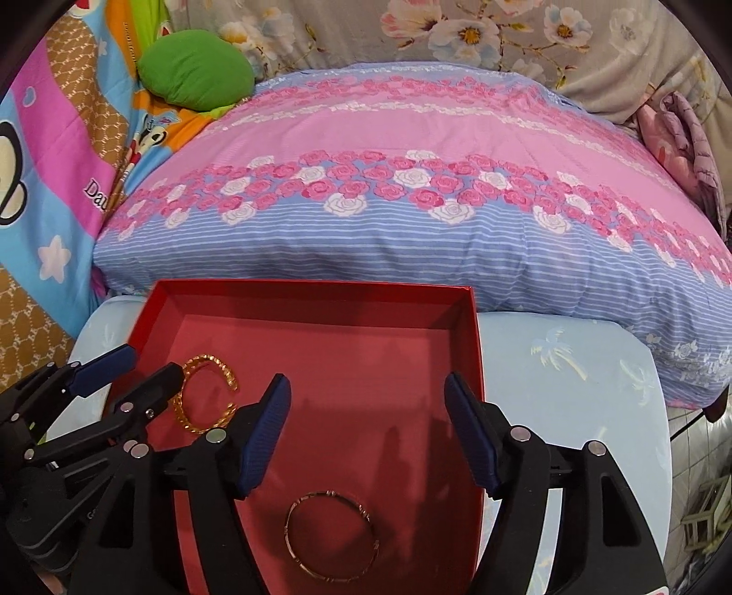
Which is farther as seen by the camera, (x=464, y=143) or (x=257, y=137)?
(x=257, y=137)

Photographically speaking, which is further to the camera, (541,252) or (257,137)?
(257,137)

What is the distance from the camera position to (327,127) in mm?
355

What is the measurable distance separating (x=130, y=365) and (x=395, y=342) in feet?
0.62

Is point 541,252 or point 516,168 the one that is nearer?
point 541,252

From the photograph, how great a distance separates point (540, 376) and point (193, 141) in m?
0.67

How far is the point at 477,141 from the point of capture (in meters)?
0.31

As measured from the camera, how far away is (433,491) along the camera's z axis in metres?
0.14

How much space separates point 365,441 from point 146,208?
0.40 metres

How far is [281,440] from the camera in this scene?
16.2cm

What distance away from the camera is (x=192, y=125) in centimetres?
44.1

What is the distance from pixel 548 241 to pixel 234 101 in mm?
760

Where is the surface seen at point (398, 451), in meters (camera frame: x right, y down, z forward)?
(0.019, 0.086, 0.154)

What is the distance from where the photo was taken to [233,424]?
8.0 cm

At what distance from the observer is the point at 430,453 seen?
5.95 inches

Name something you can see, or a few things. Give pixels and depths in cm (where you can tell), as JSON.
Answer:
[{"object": "red box", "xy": [311, 302], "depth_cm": 18.7}, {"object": "pale blue table", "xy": [572, 366], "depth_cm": 17.0}, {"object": "thin gold bangle", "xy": [330, 493]}, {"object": "twisted gold bangle", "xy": [183, 418]}]

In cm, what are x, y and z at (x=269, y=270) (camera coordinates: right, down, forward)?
(-8.5, -3.3, 23.5)

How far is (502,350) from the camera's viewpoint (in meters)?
0.18
